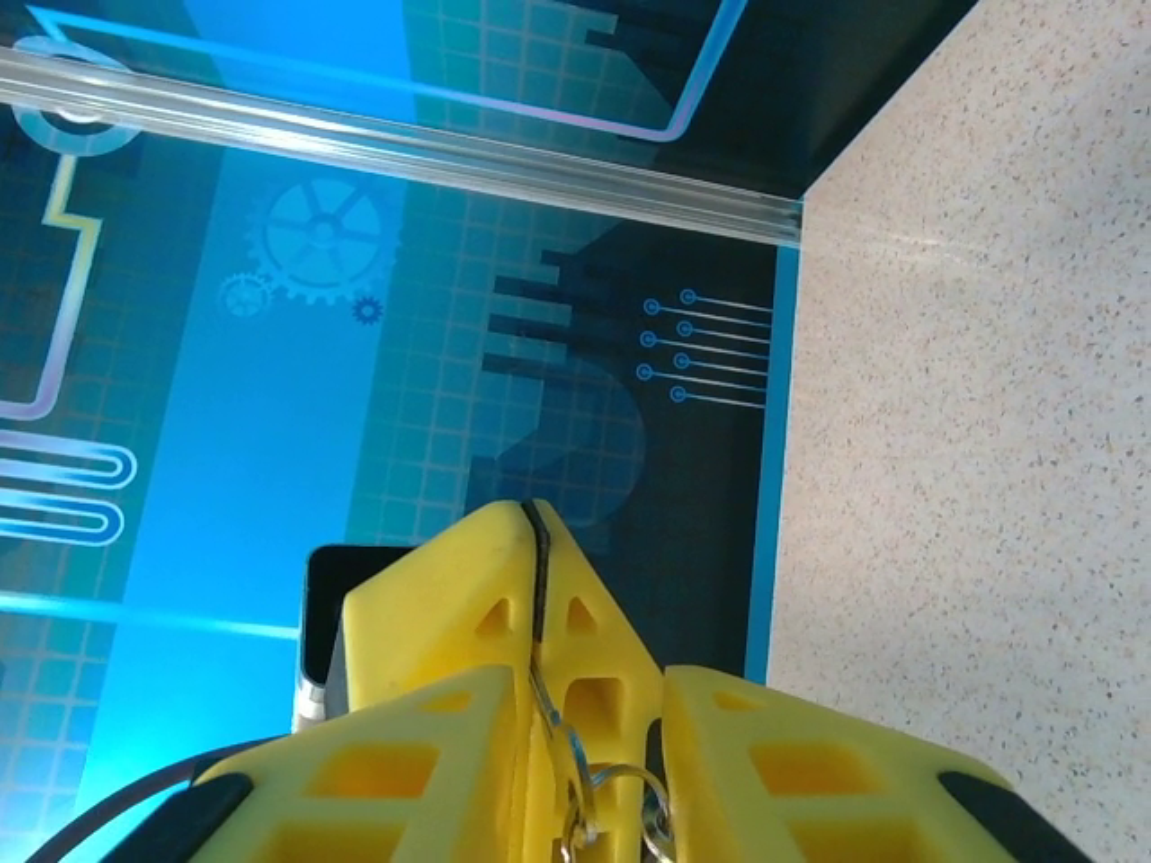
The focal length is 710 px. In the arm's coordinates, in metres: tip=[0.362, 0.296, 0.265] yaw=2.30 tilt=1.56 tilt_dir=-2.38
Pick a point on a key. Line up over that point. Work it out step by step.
Key: pixel (578, 774)
Going straight down, the gripper lands: right of the picture
Offset right in the picture ≈ -0.015 m
Offset up in the picture ≈ 0.000 m
Picture right, in the arm's axes = (cos(yaw), sin(yaw)) = (cos(2.30), sin(2.30)) = (-0.666, 0.746)
Picture up, in the arm's axes = (-sin(yaw), cos(yaw)) = (-0.746, -0.666)
Move = offset right × picture right + offset up × picture up = -0.015 × (-0.666, 0.746) + 0.000 × (-0.746, -0.666) = (0.010, -0.011) m
Target = tip + move = (0.362, 0.296) + (0.010, -0.011) = (0.372, 0.285) m
Length of the move = √(0.010² + (-0.011)²) = 0.015 m
Lined up already (within 0.02 m)? 0.015 < 0.02, so yes
